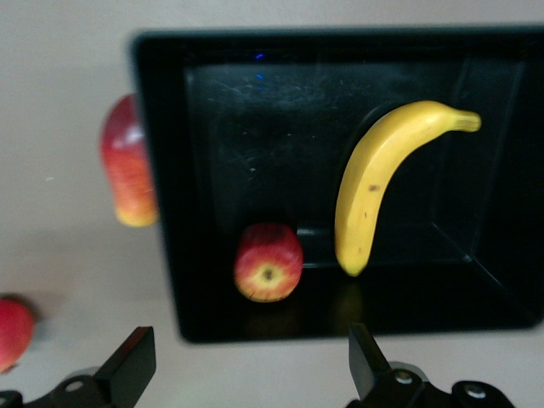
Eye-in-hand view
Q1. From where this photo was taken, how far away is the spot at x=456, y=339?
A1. 16.5 inches

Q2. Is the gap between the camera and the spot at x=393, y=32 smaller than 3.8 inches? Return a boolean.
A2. False

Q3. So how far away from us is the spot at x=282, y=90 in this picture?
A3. 11.5 inches

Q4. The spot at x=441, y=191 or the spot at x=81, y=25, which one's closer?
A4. The spot at x=81, y=25

